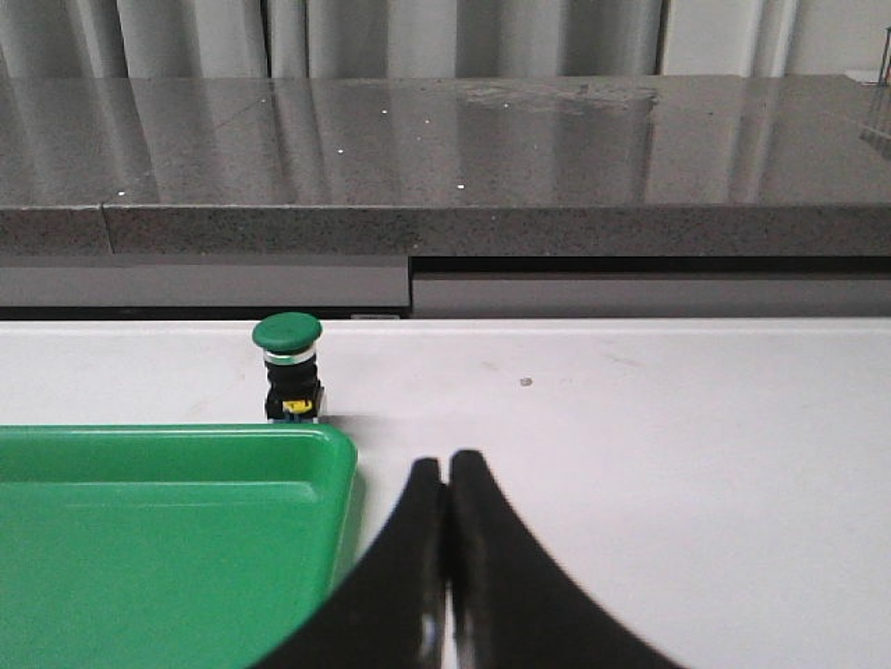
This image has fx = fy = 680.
the green button at (283, 333) real width ... 0.037 metres
the green button at (283, 333) distance from lens ... 0.381 metres
